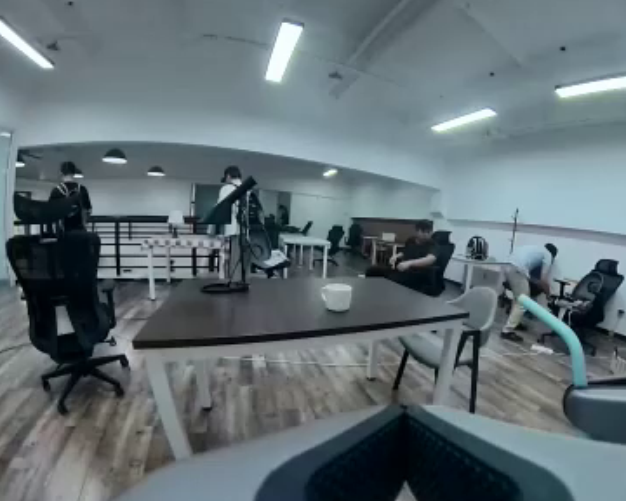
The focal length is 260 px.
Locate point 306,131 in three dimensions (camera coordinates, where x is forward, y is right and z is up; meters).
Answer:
(4.501, -0.175, 2.045)

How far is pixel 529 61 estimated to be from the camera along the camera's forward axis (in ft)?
6.741

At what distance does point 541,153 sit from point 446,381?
4.117 metres

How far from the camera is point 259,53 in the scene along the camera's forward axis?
3.515 metres

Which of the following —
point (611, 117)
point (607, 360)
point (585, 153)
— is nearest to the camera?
point (607, 360)

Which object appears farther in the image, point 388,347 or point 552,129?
point 552,129

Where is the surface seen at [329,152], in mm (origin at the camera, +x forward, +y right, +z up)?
(4648, 236, 1748)

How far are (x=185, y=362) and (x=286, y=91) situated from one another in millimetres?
4219

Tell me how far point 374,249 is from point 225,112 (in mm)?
4214

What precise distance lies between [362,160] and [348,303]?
170.16 inches

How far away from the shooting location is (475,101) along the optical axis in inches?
130.67

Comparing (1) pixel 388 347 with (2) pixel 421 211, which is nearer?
(1) pixel 388 347

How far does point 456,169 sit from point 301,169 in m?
3.563

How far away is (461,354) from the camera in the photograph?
3.751ft

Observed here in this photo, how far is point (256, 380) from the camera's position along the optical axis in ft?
5.556

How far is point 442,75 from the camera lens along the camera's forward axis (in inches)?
121.43

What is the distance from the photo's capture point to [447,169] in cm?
505.0

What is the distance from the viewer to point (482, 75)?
106.88 inches

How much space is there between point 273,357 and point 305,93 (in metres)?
4.227

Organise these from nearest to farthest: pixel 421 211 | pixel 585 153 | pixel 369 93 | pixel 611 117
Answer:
pixel 611 117 → pixel 585 153 → pixel 369 93 → pixel 421 211

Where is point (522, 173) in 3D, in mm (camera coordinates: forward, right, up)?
(3312, 3287, 1387)

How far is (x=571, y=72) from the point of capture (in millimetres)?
1778

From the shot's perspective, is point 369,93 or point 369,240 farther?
point 369,240
